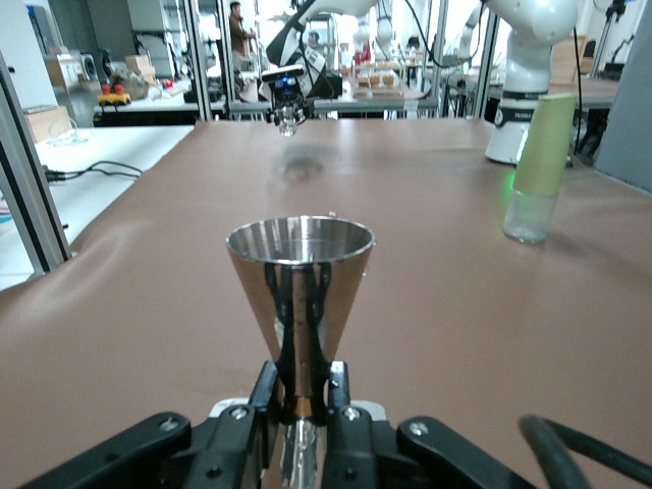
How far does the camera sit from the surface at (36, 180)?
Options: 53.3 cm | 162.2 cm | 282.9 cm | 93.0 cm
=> 53.3 cm
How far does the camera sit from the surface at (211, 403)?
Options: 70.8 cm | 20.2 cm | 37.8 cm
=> 37.8 cm
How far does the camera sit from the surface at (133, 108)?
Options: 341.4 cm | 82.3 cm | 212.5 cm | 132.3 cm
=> 212.5 cm
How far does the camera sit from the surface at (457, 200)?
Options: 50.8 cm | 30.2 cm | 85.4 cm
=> 85.4 cm
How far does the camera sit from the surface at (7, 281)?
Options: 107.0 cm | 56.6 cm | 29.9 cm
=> 56.6 cm
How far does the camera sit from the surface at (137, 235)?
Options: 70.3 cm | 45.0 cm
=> 70.3 cm
